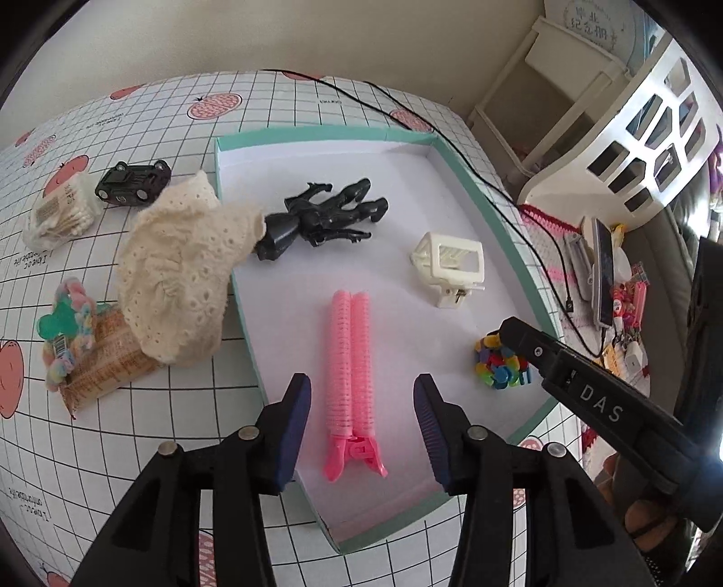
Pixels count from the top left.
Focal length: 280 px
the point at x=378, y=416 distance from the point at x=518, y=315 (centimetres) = 17
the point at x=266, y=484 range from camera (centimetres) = 6
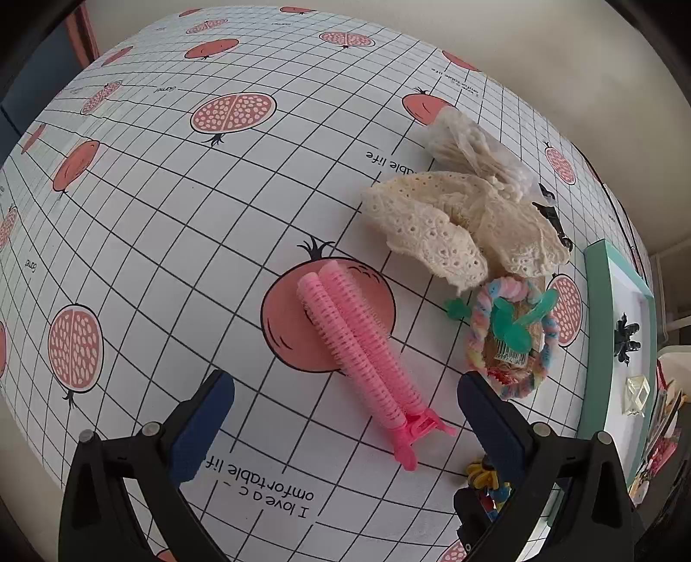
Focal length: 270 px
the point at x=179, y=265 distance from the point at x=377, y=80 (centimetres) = 24
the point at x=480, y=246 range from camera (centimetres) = 12
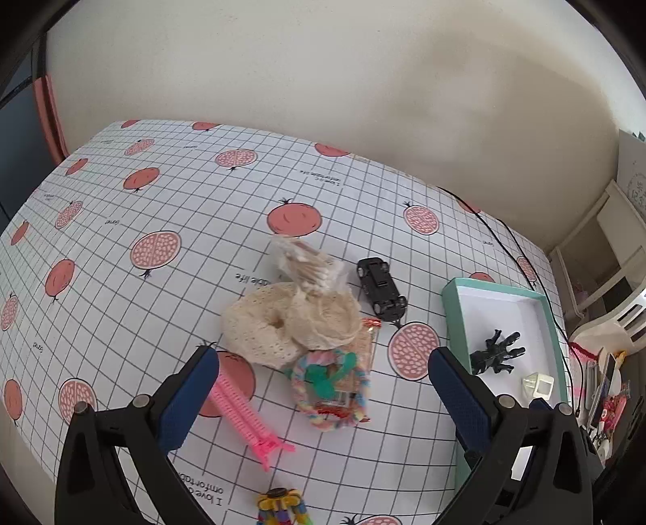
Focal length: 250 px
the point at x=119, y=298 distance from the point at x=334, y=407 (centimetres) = 25
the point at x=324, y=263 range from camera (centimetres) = 22
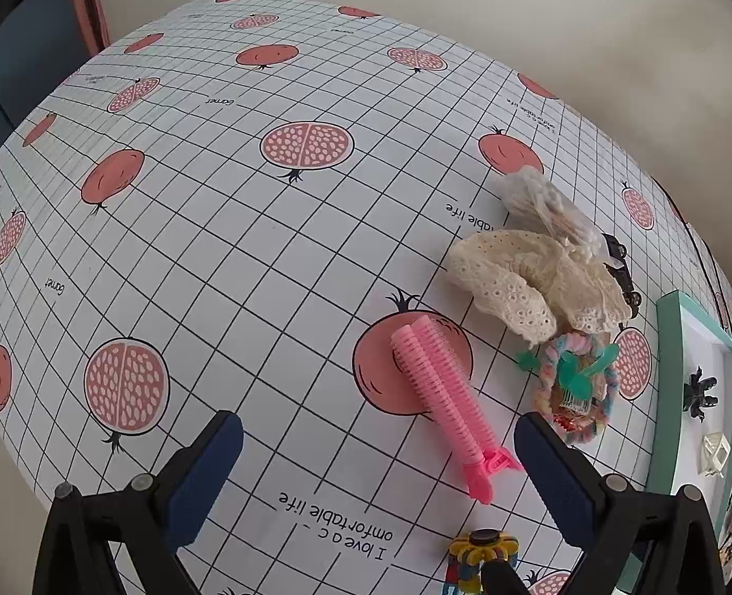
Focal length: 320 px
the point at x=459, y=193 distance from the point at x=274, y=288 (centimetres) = 15
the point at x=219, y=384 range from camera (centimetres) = 16
